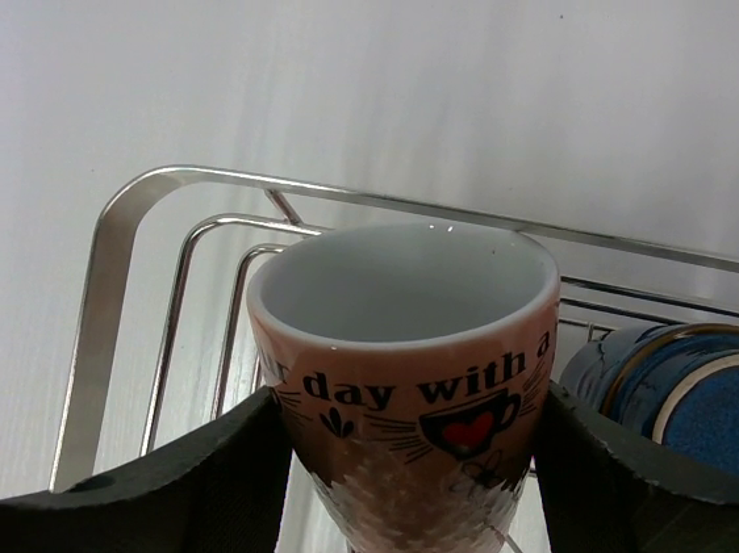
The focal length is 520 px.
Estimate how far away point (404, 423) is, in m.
0.094
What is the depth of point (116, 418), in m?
0.239
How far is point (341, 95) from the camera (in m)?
0.232
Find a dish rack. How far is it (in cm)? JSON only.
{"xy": [597, 302], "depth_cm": 22.4}
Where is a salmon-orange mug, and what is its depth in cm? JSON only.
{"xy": [351, 321], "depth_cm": 13.8}
